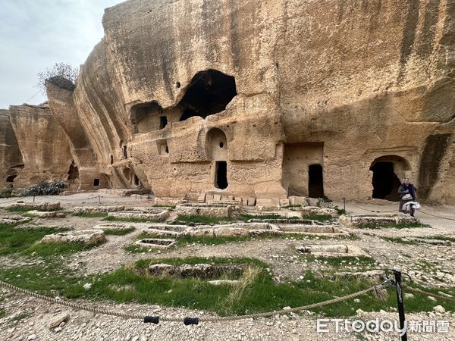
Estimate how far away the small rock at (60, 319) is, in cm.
282.2
